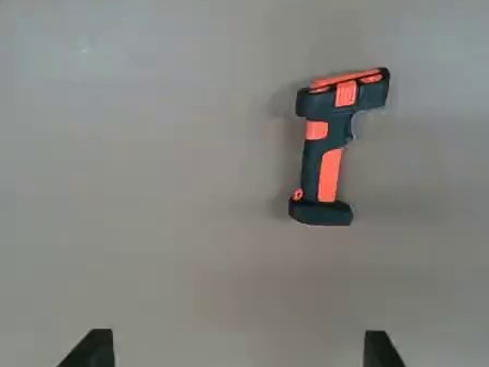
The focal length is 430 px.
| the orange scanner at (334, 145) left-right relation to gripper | Right. |
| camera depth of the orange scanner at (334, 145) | 19.3 in. |
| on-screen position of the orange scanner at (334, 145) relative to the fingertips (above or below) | Above. |
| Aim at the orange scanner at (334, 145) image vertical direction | Up. |
